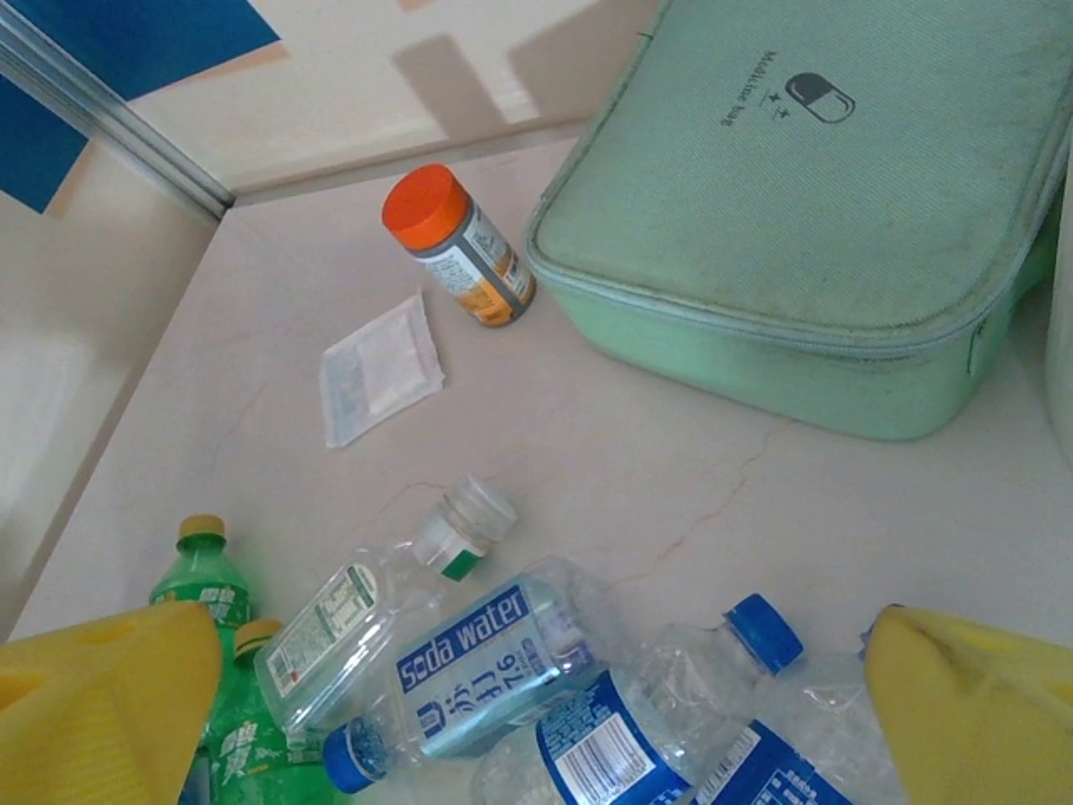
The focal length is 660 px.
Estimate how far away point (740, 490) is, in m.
0.333
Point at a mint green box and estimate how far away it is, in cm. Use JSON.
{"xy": [822, 218], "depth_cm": 27.5}
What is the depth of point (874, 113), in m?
0.289
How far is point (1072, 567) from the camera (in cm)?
25.7
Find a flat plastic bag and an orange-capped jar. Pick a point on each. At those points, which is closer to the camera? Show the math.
Flat plastic bag: at (383, 366), depth ~ 49.6 cm
Orange-capped jar: at (456, 245), depth ~ 39.4 cm
Comparison: 39.4 < 49.6
Answer: orange-capped jar
